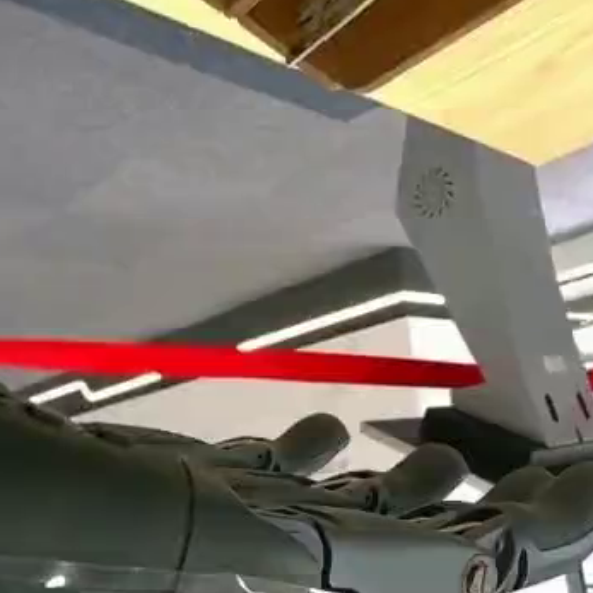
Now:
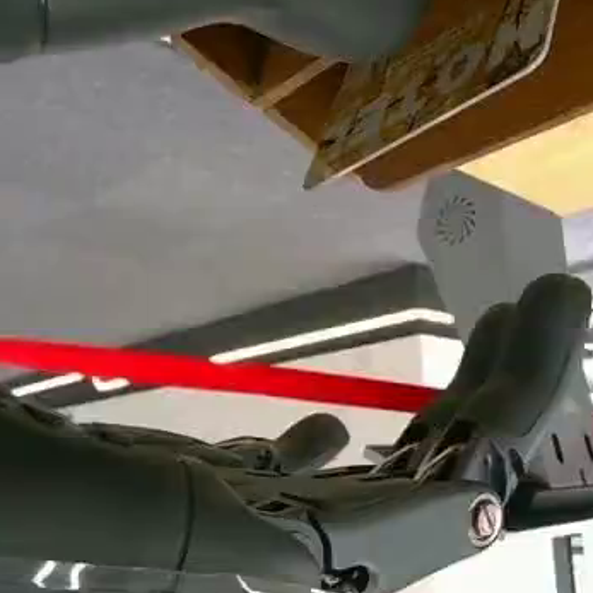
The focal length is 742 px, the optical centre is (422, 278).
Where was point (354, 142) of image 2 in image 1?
[330, 13]
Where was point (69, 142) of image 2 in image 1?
[38, 149]
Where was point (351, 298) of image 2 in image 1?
[335, 287]
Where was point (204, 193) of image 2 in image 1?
[179, 191]
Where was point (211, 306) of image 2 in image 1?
[196, 307]
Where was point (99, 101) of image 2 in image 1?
[66, 104]
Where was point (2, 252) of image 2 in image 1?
out of view
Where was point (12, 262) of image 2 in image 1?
out of view
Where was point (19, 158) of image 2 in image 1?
out of view
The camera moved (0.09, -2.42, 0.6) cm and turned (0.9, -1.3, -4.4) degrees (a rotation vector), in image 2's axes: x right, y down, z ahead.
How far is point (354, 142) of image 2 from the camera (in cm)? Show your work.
In image 1: (330, 13)
Lens distortion: small
Corrected for the turn = (330, 13) rotated by (-0.9, 1.3, 4.4) degrees = (367, 21)
Shift in y = 21 − 142 = -121 px
Pixels from centre = 21 − 278 = -257 px
Depth = (focal length × move down − pixels from centre × move ahead) ÷ shift = (742 × (-2.42) − (-257) × 0.6) ÷ (-121) = (-1795.64 − (-154.2)) ÷ (-121) = -1641.44 ÷ (-121) = 13.6 cm
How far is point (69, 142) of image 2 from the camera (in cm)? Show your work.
In image 1: (38, 149)
Lens distortion: small
Corrected for the turn = (38, 149) rotated by (-0.9, 1.3, 4.4) degrees = (71, 134)
Shift in y = 134 − 142 = -8 px, too small to triangulate
Estimated depth ≈ 204.6 cm
